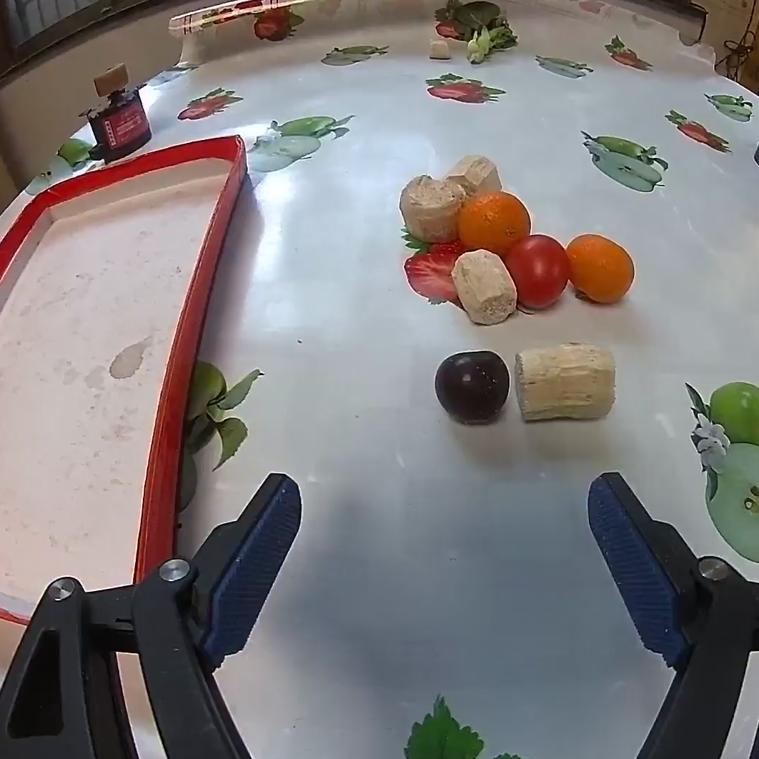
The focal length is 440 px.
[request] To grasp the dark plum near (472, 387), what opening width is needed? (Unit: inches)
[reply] 1.1 in.
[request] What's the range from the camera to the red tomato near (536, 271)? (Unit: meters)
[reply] 0.192 m.
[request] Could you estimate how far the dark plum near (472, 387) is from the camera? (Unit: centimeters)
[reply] 15.8 cm.
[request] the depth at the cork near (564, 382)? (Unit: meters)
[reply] 0.161 m.
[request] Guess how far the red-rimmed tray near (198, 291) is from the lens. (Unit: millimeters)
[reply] 176 mm.
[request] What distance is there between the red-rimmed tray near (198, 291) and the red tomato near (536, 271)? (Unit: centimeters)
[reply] 15.4 cm.
